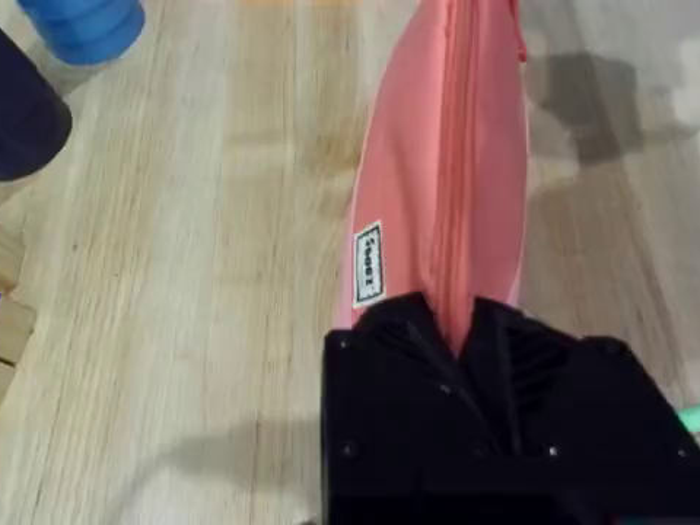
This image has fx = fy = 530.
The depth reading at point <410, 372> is 127 millimetres.
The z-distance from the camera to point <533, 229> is 290 millimetres.
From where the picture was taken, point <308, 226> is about 300 millimetres away.
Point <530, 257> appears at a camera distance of 283 millimetres.
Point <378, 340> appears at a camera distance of 138 millimetres.
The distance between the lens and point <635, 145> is 309 millimetres.
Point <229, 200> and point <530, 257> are 170 millimetres apart.
